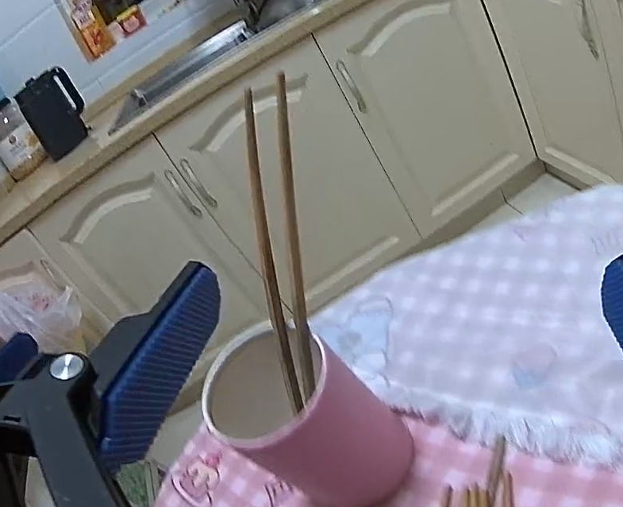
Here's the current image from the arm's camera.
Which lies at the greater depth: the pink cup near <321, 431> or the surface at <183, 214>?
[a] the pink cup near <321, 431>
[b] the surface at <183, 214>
b

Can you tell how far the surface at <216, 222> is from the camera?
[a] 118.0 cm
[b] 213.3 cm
a

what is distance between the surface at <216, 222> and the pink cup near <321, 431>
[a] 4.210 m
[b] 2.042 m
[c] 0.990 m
c

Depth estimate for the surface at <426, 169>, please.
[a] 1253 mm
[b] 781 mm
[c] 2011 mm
a

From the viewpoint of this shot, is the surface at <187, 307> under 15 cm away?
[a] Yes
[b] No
a

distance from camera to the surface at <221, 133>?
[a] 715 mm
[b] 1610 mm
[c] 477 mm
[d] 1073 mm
d

